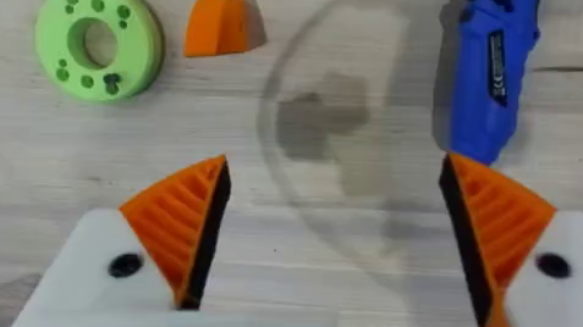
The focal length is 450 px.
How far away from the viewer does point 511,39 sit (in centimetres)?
28.1

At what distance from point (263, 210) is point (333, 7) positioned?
0.569 feet

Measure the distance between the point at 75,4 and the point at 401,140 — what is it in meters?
0.265

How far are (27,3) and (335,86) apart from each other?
246mm

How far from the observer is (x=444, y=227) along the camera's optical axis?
0.365m

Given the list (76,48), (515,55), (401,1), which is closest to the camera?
(515,55)

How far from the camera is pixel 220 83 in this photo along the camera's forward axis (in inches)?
14.01

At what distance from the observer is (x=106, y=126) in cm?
37.8

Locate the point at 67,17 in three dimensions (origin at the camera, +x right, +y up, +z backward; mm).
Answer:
(-162, 107, -336)

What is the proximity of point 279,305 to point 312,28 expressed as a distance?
9.47 inches

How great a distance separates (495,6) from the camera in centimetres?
28.0

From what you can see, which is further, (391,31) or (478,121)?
(391,31)

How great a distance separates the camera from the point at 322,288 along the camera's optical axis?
394mm

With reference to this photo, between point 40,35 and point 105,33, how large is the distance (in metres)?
0.044

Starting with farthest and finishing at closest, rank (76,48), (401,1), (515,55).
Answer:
(76,48)
(401,1)
(515,55)

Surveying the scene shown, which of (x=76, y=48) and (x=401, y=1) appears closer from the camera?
(x=401, y=1)

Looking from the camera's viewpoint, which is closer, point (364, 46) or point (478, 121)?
point (478, 121)

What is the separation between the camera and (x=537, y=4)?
0.281m

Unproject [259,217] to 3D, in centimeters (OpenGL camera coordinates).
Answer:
(-2.6, -4.6, -38.3)

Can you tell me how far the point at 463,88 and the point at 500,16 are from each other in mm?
52

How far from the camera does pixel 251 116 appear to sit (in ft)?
1.182

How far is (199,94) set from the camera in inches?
14.19

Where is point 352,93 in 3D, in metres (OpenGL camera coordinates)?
(0.048, 0.055, -0.345)
